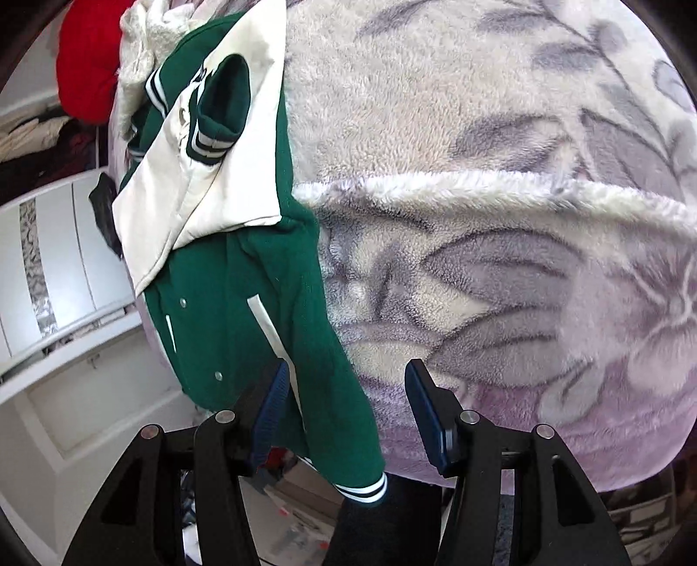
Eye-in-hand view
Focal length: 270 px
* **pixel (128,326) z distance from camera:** 1.313m
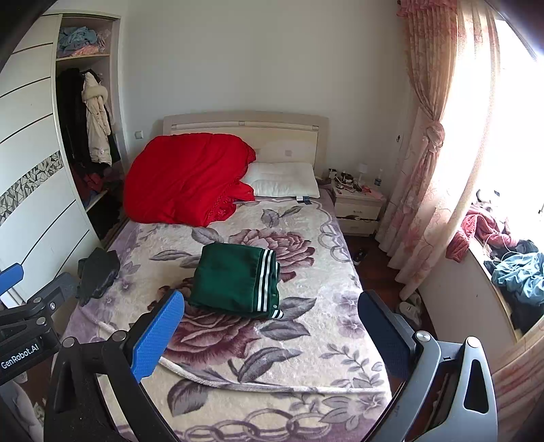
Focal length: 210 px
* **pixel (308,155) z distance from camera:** 1.901m
